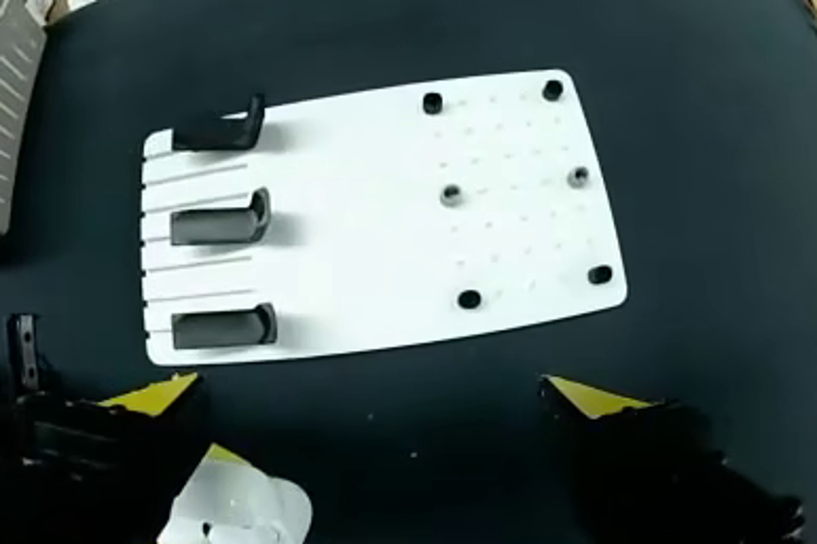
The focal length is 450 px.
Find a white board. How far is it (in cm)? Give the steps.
Position in the image: (362, 263)
Opposite edges: (351, 94), (391, 345)
Span in the image = sqrt((391 - 351)^2 + (345 - 94)^2) = 254 px
Actual span: about 15.7 cm
Distance from the camera = focal length * actual span / span in the image = 450 * 15.7 / 254 = 27.8 cm
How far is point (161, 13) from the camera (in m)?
0.330
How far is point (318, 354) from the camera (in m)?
0.245
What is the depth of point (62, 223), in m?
0.288
